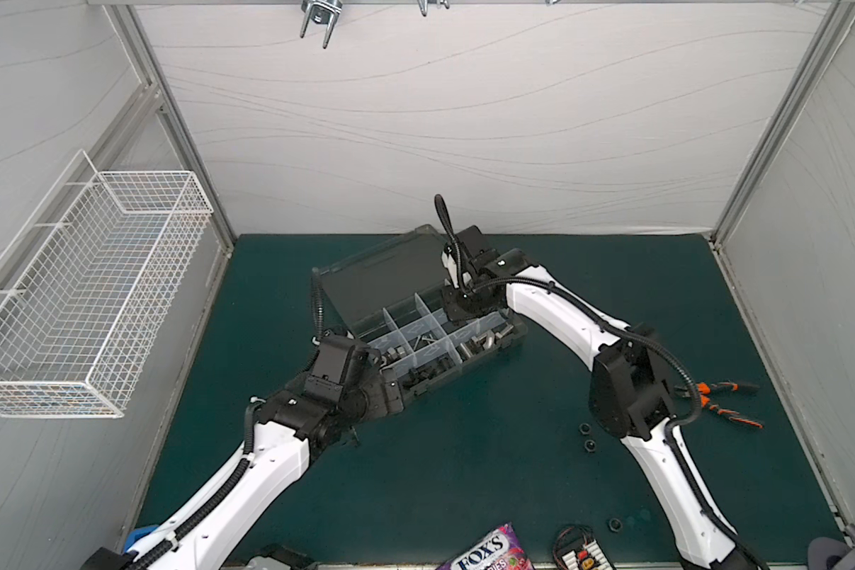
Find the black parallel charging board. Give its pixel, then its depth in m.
(579, 559), 0.778 m
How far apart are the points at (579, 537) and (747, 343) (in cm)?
56.2
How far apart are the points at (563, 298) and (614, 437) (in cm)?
18.9
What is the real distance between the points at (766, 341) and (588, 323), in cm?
67.9
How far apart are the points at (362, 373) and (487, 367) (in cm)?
37.8
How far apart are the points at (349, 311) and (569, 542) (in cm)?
59.2
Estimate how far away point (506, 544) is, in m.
0.786
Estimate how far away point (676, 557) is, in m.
0.693
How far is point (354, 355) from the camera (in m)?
0.660
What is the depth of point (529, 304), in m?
0.727
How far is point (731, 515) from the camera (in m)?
0.675
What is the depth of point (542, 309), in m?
0.709
